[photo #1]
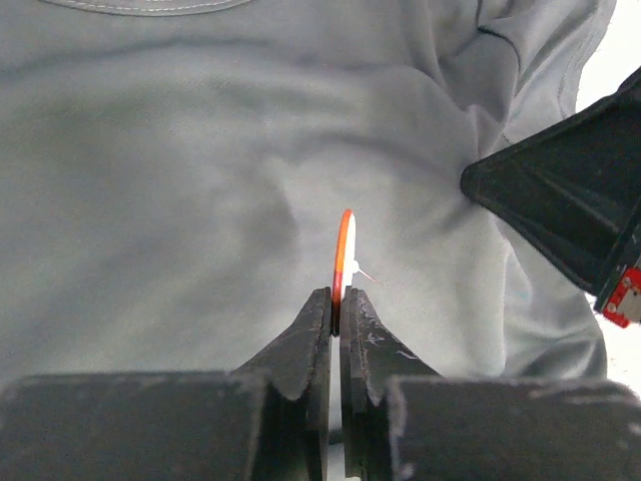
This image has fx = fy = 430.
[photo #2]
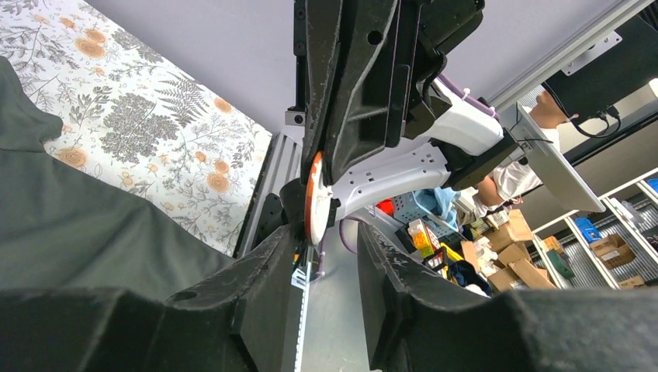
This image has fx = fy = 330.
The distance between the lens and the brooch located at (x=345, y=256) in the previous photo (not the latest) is 12.9 cm.
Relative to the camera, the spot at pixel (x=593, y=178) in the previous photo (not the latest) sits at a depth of 13.9 cm.
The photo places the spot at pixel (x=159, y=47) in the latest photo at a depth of 67.1 cm.
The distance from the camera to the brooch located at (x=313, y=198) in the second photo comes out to 14.3 cm.
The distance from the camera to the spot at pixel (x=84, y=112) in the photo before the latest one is 17.2 cm.
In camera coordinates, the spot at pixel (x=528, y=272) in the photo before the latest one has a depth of 25.9 cm.
